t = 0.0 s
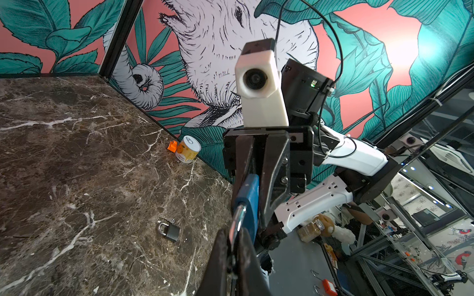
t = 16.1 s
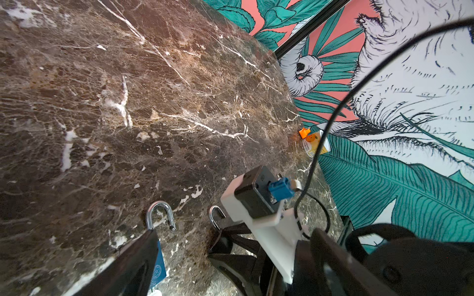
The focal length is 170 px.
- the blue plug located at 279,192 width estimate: 1.7 centimeters
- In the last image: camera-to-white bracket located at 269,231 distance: 14.2 centimeters
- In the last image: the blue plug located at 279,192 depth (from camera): 13.3 centimeters
